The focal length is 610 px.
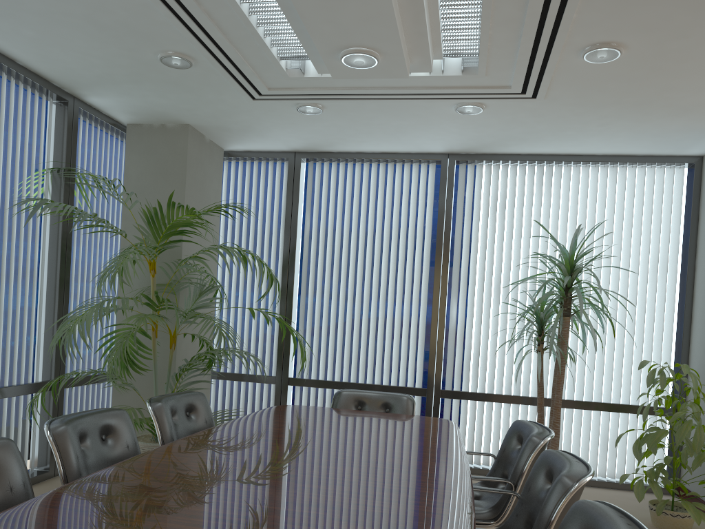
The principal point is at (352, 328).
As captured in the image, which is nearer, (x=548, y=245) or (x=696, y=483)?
(x=696, y=483)

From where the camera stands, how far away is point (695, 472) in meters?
5.12

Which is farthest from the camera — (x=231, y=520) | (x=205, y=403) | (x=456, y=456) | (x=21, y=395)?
(x=21, y=395)

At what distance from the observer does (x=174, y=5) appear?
324cm

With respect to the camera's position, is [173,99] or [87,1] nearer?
[87,1]

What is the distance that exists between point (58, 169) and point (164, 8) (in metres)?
1.96

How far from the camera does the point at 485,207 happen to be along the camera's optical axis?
19.2 ft

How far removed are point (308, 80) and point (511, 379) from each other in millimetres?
3262

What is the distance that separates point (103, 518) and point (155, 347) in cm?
263

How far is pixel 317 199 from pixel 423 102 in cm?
192

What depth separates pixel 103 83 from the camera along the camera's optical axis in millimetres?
4488

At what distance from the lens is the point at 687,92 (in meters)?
4.02

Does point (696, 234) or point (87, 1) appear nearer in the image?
point (87, 1)

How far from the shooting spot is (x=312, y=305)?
6.13 m

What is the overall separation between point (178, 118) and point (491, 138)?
2702 millimetres

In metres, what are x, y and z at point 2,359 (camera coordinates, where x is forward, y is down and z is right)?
(4.44, 0.22, -2.56)

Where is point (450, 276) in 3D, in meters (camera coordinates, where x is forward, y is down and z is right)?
(5.95, -0.52, 0.96)

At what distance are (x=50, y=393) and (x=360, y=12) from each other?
3691 mm

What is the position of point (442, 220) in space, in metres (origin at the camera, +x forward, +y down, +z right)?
(5.81, -1.04, 0.86)

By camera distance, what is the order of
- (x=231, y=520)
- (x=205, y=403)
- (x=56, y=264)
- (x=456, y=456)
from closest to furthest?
(x=231, y=520) < (x=456, y=456) < (x=205, y=403) < (x=56, y=264)

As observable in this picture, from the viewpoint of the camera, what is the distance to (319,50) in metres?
3.30

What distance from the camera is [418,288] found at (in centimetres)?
594

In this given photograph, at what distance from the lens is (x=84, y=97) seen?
4.83 meters
